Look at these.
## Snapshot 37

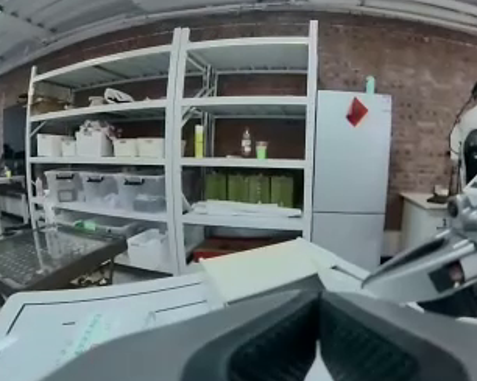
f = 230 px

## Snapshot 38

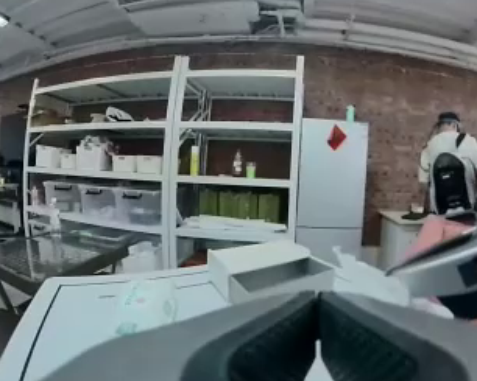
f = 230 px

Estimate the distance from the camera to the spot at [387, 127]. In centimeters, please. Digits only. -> 209
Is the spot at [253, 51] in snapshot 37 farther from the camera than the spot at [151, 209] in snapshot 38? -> no
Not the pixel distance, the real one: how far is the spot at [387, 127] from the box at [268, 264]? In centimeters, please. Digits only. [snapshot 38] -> 229
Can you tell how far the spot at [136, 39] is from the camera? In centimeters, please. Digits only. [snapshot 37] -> 252
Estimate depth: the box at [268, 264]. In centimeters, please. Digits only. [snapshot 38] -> 57
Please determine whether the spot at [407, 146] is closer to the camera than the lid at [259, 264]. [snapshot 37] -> no
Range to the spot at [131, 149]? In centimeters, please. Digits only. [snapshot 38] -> 275
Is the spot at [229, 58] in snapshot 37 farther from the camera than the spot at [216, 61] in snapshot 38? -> no
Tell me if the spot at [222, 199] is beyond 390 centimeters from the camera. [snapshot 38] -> no
